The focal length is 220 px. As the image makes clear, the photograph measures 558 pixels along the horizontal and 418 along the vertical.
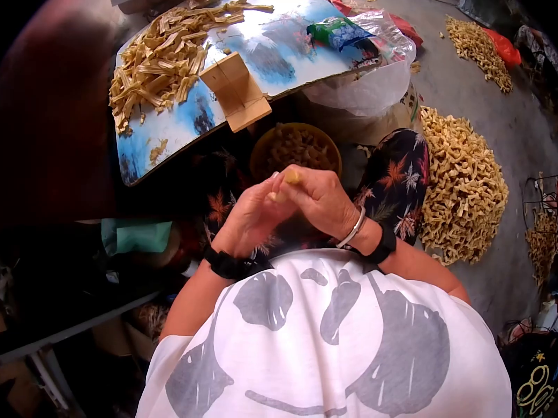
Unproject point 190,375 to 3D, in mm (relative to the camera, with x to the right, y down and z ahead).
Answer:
(-98, 178, 166)

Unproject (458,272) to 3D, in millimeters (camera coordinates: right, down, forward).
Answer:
(771, 252, 652)

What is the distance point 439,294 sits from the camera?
179 millimetres

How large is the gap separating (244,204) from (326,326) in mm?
206

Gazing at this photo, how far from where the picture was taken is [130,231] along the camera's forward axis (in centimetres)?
55.4

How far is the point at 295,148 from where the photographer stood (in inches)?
22.34

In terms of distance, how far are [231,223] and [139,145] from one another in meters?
0.288

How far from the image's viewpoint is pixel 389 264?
263 mm

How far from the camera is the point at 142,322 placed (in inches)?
21.71

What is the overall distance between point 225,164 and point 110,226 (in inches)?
24.13

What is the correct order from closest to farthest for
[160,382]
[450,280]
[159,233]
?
[160,382]
[450,280]
[159,233]

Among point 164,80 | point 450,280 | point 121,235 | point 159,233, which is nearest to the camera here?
point 450,280

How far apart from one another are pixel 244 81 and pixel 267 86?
0.133 feet

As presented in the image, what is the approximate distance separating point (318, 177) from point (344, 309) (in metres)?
0.161

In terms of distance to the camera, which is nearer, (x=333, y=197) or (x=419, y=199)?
(x=333, y=197)

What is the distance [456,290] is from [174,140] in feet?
1.811

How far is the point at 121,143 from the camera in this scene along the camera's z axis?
38.7cm

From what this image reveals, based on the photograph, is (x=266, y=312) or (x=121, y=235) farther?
(x=121, y=235)

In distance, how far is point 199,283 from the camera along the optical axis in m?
0.292

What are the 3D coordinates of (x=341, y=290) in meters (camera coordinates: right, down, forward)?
(0.071, 0.092, 0.225)

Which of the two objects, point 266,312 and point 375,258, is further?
point 375,258

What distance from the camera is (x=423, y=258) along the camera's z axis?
25.1 cm

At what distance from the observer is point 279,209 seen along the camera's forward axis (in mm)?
365
